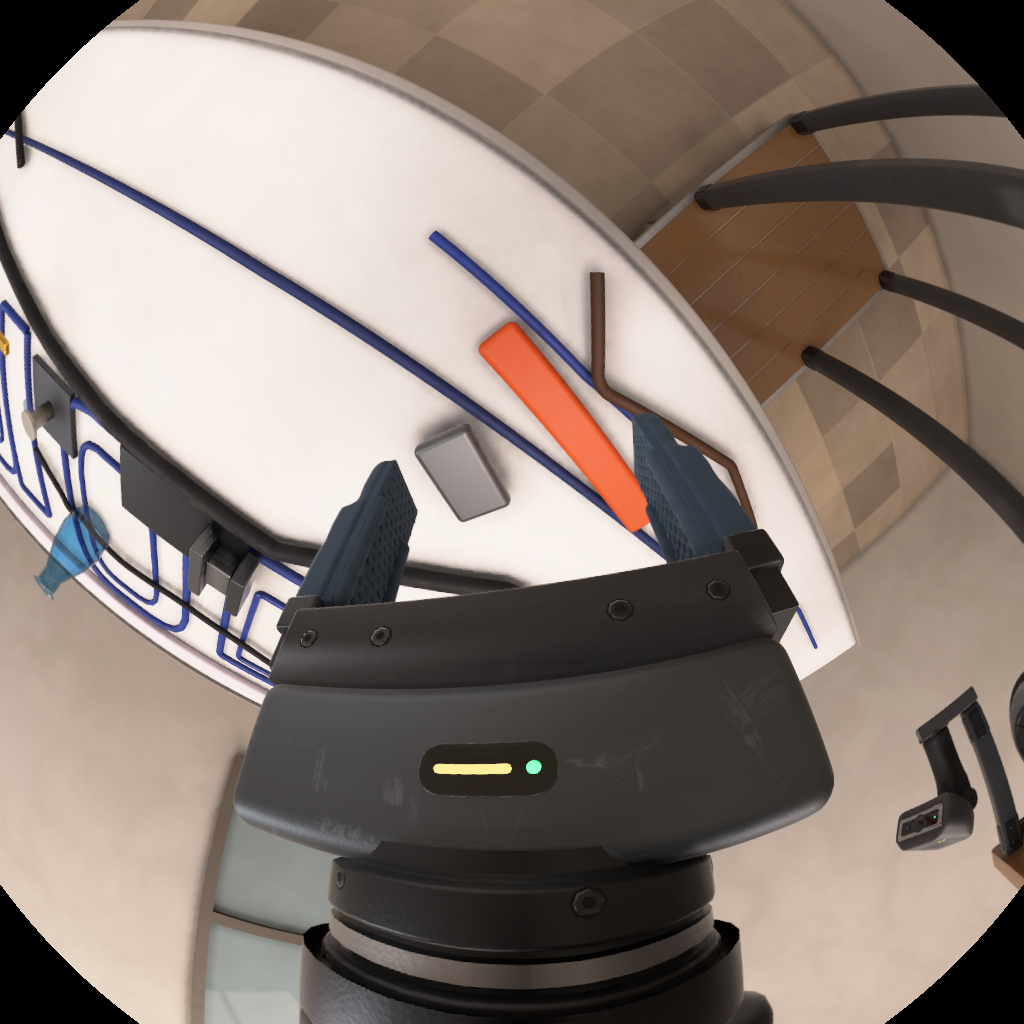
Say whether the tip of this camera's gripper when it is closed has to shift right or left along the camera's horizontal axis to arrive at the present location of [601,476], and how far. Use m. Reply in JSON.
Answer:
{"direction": "right", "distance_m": 0.072}

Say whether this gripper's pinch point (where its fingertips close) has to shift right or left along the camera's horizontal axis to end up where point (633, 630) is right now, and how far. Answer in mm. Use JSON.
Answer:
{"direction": "right", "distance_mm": 17}

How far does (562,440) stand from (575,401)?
33mm

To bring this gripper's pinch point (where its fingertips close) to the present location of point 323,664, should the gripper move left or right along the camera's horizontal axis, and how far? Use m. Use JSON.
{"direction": "left", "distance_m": 0.038}

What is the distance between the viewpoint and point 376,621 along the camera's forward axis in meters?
0.069

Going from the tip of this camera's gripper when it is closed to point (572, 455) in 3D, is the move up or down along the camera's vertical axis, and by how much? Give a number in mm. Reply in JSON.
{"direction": "up", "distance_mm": 26}

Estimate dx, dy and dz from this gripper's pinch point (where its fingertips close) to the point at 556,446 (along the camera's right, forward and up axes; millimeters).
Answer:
(34, 155, 35)

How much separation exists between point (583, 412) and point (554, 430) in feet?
0.086

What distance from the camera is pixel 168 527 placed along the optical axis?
0.348m

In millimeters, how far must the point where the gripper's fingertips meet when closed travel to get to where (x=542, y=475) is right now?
174

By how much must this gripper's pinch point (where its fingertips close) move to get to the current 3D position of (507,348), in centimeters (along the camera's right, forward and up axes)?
(-0.5, 9.4, 9.4)

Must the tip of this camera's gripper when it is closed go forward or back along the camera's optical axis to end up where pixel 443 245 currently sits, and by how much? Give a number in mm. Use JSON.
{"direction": "forward", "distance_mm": 53}

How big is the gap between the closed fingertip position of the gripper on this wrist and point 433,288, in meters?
0.166

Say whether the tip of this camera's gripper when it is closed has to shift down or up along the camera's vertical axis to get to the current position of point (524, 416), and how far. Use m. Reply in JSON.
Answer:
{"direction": "up", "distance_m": 0.056}

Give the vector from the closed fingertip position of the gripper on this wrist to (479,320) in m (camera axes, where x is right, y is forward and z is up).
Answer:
(-0.025, 0.092, 0.116)

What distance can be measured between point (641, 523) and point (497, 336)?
0.686 feet

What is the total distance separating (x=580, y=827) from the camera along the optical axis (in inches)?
1.34

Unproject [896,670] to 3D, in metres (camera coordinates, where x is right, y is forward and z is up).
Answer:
(1.752, 0.989, -0.722)

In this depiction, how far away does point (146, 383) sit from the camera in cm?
24.9

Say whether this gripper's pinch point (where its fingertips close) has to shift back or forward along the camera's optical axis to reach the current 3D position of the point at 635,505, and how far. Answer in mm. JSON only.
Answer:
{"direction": "forward", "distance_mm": 175}
